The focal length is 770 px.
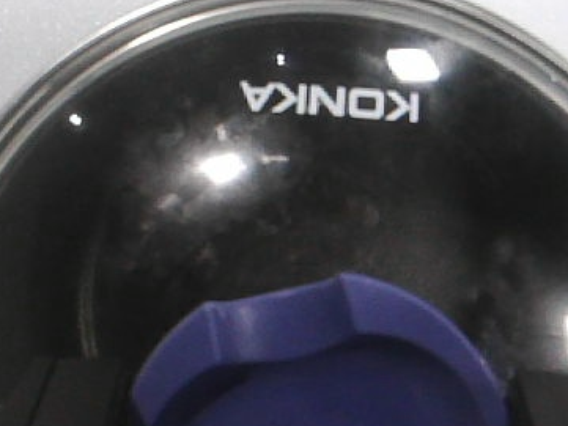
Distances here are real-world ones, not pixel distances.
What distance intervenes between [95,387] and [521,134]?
0.332ft

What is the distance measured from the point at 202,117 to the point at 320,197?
30 mm

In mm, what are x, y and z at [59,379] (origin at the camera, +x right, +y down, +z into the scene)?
(-29, 21, 100)

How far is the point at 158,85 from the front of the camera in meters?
0.164

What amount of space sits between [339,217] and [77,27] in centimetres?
13.4

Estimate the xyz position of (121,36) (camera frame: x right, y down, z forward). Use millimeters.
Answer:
(-34, -37, 165)

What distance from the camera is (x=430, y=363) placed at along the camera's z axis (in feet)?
0.363

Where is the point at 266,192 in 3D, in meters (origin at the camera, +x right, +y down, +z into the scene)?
(-0.004, -0.004, 0.162)

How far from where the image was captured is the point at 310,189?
0.161 m

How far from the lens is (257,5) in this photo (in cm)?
16.1

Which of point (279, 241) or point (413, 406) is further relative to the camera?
point (279, 241)

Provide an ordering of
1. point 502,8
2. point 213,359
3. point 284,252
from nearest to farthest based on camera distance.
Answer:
point 213,359 → point 284,252 → point 502,8

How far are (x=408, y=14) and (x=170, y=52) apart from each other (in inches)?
1.96

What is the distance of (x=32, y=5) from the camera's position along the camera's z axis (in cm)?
25.3

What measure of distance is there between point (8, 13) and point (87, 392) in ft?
0.617

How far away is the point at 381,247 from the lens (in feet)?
0.522

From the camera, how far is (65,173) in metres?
0.168

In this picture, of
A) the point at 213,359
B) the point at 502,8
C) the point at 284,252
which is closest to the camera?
the point at 213,359

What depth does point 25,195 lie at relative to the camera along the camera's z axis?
0.169 meters

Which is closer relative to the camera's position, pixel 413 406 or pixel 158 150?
pixel 413 406

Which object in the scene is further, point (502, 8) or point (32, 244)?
point (502, 8)

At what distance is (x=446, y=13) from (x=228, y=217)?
2.44 inches

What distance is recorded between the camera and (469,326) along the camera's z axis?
0.156m
